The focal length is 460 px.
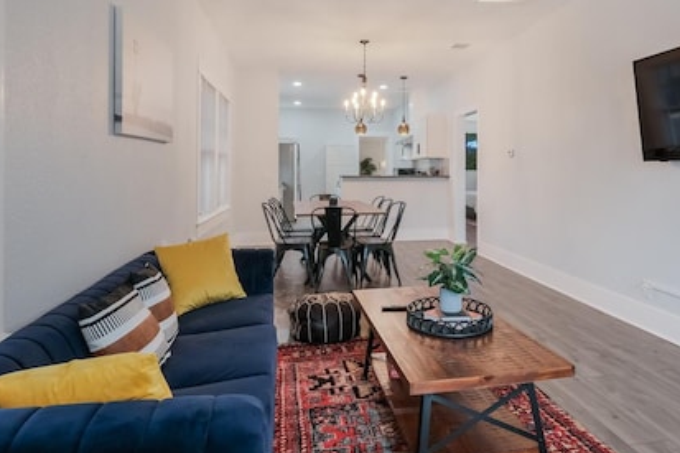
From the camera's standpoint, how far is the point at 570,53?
4137mm

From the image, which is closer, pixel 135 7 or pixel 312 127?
pixel 135 7

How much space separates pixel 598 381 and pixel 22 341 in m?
2.70

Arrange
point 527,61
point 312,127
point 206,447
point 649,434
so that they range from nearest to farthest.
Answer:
point 206,447, point 649,434, point 527,61, point 312,127

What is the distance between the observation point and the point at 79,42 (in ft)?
6.93

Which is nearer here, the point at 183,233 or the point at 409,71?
the point at 183,233

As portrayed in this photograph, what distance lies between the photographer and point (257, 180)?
759 cm

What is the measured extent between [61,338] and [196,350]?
2.00ft

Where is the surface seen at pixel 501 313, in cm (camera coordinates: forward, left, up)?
(385, -136, -71)

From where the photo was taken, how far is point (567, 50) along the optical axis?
418 cm

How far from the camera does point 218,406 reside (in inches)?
44.0

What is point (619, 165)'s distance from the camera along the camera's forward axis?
360 cm

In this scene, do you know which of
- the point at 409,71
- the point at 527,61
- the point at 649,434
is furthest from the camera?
the point at 409,71

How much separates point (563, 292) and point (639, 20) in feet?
8.25

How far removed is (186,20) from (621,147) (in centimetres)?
386

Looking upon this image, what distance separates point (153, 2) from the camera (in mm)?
3130

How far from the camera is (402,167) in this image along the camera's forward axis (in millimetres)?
10933

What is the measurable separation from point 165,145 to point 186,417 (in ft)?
9.40

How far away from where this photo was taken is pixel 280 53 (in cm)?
627

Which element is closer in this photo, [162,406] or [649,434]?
[162,406]

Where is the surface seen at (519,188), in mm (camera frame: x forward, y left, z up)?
(5351, -2155, 461)

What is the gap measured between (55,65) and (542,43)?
445 centimetres

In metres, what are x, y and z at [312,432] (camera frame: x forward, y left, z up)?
(2.23, 0.11, -0.92)
